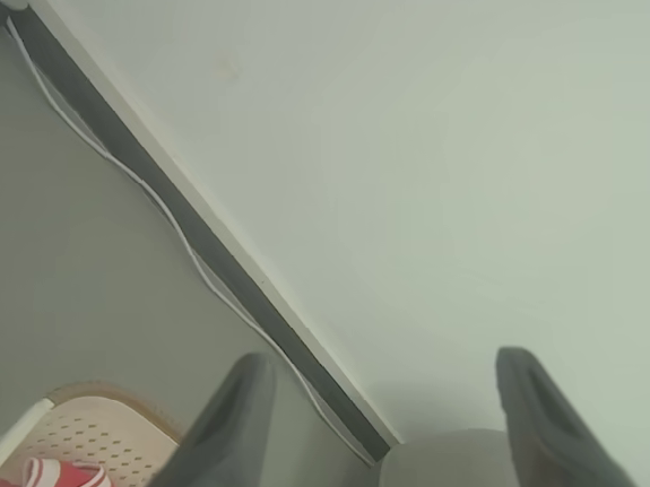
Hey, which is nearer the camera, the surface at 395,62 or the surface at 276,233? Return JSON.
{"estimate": "surface at 395,62"}

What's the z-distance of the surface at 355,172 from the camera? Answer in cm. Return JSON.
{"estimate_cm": 74.6}

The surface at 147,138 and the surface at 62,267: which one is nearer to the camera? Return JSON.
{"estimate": "surface at 62,267"}

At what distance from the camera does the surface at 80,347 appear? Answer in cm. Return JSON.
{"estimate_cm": 61.8}

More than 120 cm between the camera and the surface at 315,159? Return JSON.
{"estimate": false}

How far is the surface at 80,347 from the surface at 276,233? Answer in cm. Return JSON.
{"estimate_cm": 31.0}

